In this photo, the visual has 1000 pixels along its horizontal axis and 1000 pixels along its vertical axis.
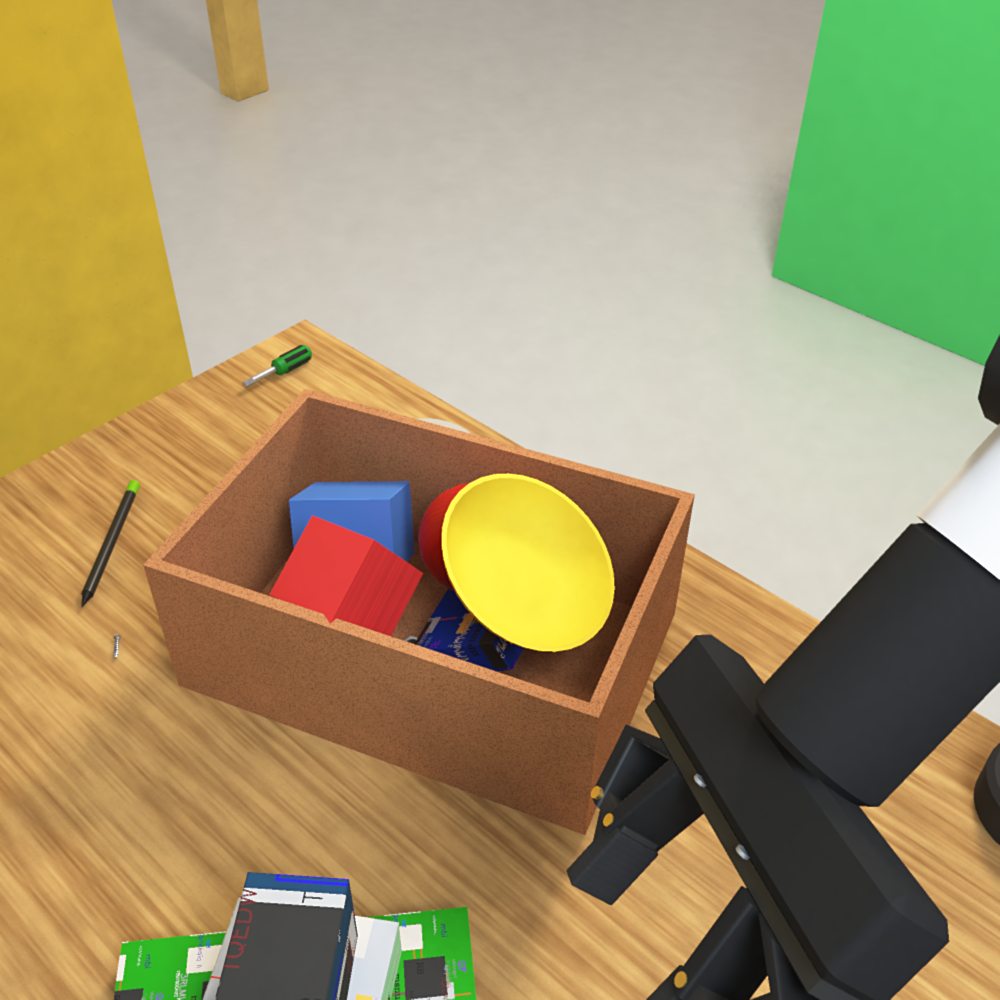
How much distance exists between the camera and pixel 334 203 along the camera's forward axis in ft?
8.741

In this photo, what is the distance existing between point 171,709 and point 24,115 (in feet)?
2.137

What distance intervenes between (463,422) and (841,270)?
5.082 ft

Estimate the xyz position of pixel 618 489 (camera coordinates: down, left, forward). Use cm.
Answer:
(-0.7, -8.1, 76.5)

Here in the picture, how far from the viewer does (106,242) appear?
3.995ft

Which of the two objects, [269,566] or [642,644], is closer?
[642,644]

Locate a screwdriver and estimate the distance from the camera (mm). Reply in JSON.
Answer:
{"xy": [283, 364], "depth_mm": 1040}

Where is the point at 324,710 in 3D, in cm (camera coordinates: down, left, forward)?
(13.6, 11.4, 72.3)

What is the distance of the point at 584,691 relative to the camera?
0.775 metres

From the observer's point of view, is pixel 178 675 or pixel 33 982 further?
pixel 178 675

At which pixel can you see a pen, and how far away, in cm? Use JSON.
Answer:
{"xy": [109, 542], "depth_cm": 87.1}

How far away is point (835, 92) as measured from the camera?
6.949ft

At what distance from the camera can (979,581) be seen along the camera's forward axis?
307mm

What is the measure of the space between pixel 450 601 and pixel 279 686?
0.138 meters

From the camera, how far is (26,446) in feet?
4.145

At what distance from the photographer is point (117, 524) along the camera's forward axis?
2.909 ft

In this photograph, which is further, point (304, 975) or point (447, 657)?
point (447, 657)

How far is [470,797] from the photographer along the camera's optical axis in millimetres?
715

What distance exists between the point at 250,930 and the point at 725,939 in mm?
290
